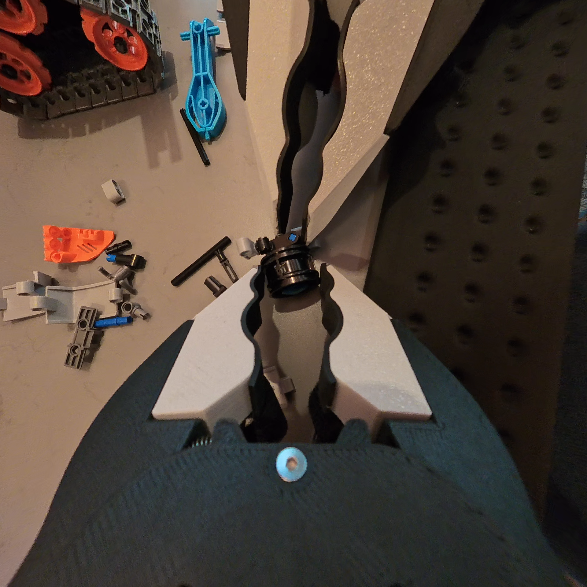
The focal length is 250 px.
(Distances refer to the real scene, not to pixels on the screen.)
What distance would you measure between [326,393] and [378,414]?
17 mm

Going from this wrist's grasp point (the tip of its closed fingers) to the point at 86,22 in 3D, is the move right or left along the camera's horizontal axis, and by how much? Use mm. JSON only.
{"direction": "left", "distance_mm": 127}

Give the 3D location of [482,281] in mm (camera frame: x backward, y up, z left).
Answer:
(-125, 6, -96)

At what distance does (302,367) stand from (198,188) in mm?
138

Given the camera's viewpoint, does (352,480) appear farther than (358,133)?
No

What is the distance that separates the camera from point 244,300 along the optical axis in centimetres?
10.3

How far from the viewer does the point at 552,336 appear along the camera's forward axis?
11.9 centimetres

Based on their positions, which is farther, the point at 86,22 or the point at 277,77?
the point at 86,22

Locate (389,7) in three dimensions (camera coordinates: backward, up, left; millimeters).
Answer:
(-81, 94, -31)

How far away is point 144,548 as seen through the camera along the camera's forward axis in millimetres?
39

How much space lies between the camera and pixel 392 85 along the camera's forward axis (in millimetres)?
89

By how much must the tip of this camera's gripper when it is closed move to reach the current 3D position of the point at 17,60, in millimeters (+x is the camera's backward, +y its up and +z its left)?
(-14, 141, 186)

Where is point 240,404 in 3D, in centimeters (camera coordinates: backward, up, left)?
(-6.9, -3.1, 1.5)

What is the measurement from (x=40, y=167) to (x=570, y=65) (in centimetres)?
34.7

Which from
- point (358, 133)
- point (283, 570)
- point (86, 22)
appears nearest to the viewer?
point (283, 570)

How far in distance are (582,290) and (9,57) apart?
1.226 ft

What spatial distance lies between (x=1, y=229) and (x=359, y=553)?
0.908ft

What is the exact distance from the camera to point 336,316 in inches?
3.82

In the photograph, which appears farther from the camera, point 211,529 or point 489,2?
point 489,2

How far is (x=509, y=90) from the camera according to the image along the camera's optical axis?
0.14m

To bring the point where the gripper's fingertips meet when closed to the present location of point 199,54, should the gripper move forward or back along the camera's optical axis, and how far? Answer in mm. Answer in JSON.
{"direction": "forward", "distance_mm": 19}

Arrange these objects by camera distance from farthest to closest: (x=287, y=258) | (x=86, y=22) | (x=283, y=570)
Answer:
(x=86, y=22), (x=287, y=258), (x=283, y=570)

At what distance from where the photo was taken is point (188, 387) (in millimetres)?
68

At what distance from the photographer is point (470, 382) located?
4.70 inches

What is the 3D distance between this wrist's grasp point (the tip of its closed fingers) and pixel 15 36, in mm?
239

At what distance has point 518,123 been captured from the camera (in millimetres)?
135

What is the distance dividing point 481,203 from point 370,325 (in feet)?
0.34
